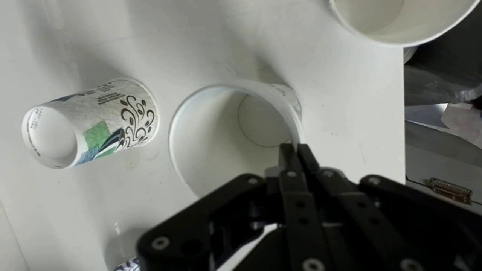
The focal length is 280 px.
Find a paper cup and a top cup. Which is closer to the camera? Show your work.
Paper cup: at (98, 121), depth ≈ 25.8 cm
Top cup: at (409, 17), depth ≈ 22.7 cm
Comparison: 22.7 < 25.8
Answer: top cup
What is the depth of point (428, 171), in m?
0.409
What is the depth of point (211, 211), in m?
0.099
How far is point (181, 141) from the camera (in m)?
0.204
